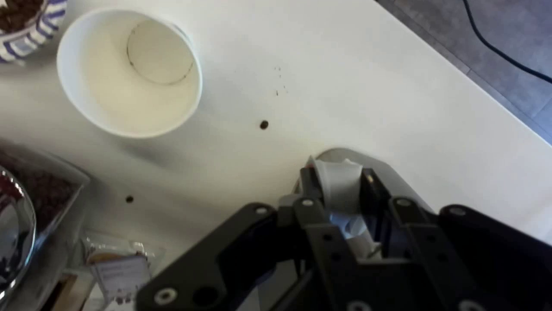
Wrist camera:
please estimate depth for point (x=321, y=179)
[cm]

15.6 centimetres

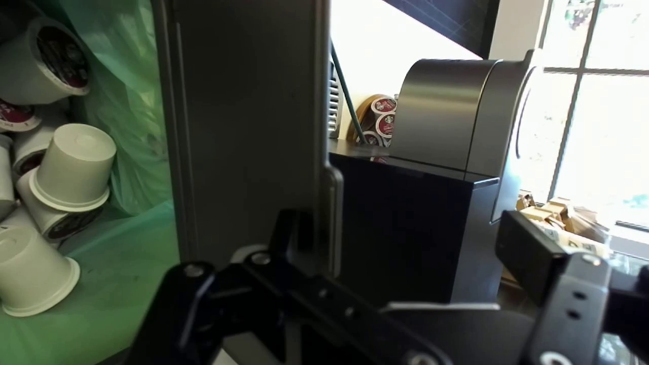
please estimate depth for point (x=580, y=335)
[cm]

7.7 centimetres

